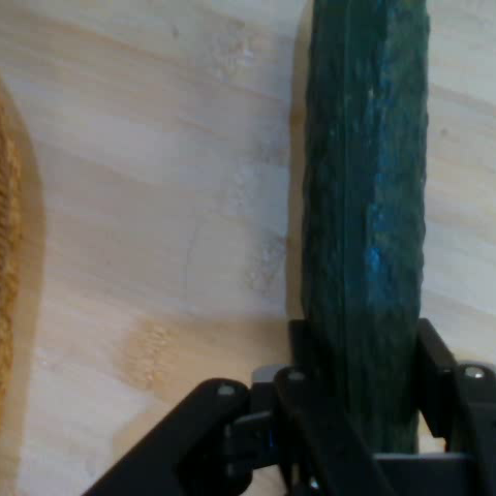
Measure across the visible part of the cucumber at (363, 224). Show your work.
Actual span ≈ 3.2 cm
Opposite edges: (303, 223), (423, 226)
Span in the image = √((423 − 303)² + (226 − 223)²) = 120 px
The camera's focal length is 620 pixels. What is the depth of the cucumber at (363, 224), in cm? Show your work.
Distance = focal length × actual span ÷ span in the image = 620 × 3.2 ÷ 120 = 16.5 cm
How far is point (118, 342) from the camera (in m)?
0.230
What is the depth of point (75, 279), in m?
0.236
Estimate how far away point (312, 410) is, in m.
0.118
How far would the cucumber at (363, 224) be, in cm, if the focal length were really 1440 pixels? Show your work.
Distance = focal length × actual span ÷ span in the image = 1440 × 3.2 ÷ 120 = 38.4 cm
